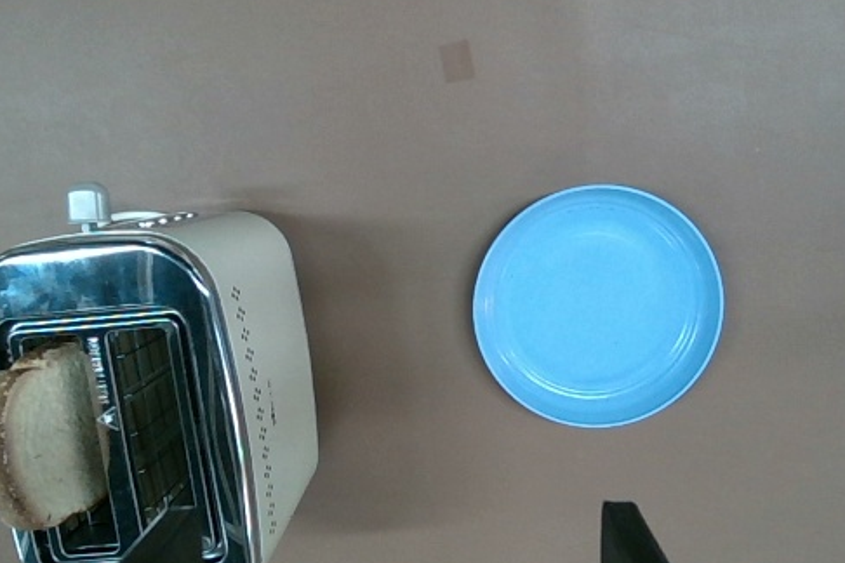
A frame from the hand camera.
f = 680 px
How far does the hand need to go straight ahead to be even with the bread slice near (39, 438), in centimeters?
20.4cm.
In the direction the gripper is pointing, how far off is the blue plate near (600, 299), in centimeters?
38.7cm.
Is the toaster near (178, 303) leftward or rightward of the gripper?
Left.
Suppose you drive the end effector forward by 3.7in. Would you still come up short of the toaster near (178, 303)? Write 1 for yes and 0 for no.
1
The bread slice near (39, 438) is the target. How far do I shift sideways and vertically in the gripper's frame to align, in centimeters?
21.9cm to the left and 5.4cm down.
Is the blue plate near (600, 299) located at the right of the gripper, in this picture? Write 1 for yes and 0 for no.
1
